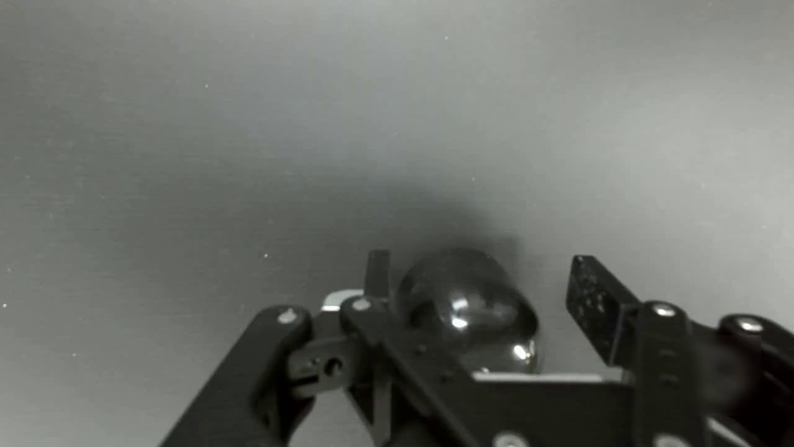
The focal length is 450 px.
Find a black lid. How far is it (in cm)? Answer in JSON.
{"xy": [465, 311], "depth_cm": 15.8}
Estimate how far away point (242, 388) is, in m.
0.088
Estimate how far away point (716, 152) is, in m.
0.187
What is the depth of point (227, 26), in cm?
16.9
